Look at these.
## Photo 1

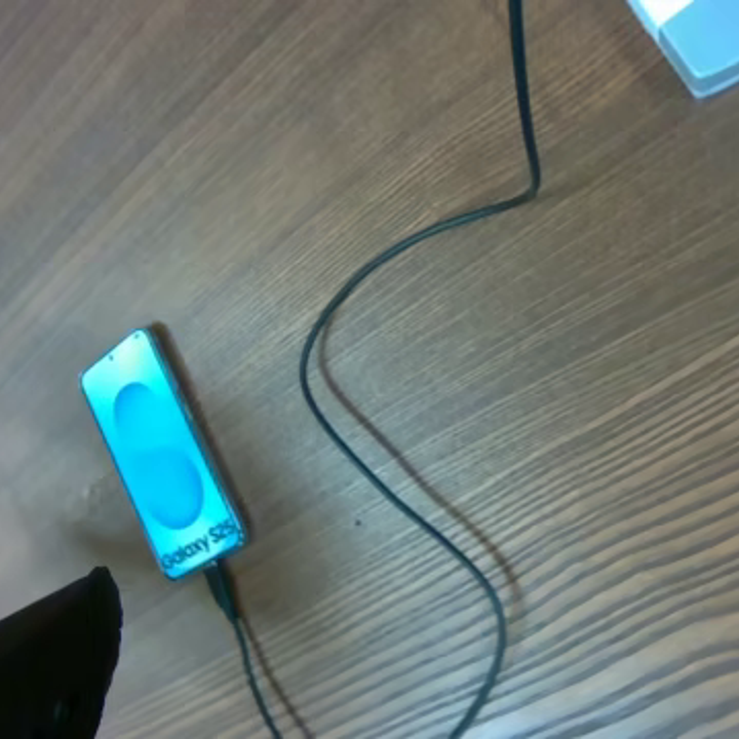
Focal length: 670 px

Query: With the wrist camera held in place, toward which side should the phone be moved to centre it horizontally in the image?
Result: Right.
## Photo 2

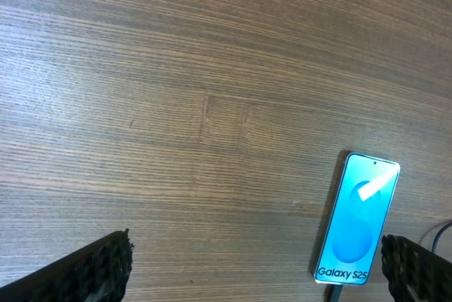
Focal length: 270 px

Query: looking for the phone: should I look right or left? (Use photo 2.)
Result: Right.
